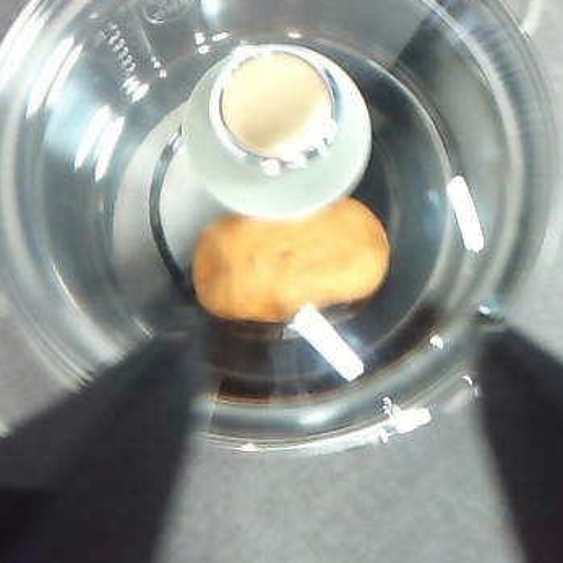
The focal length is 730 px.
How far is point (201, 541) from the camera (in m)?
0.399
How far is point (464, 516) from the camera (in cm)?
41.2
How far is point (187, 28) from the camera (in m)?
0.348
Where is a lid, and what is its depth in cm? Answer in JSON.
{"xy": [98, 203], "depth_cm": 35.4}
